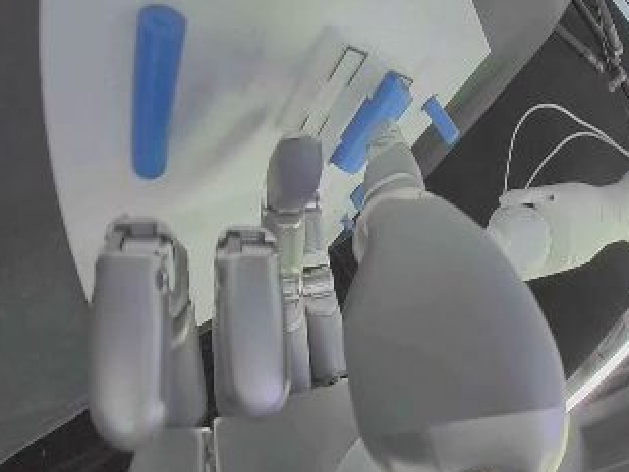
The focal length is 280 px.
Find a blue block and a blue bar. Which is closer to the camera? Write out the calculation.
Blue block: pixel (393, 98), depth ≈ 16.3 cm
Blue bar: pixel (159, 27), depth ≈ 5.8 cm
Compare the depths: 5.8 < 16.3
Closer to the camera: blue bar
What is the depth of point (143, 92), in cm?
6.5
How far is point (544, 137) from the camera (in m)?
0.580
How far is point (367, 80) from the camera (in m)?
0.173
